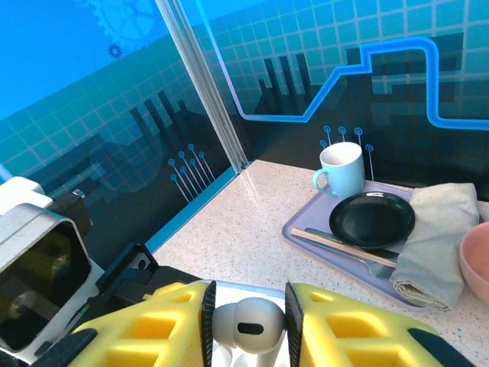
The white earbud near x=250, y=324, compared to the grey napkin near x=426, y=278, appears on the left side in the image.
the depth move for the grey napkin near x=426, y=278 to reach the white earbud near x=250, y=324, relative to the camera, is closer
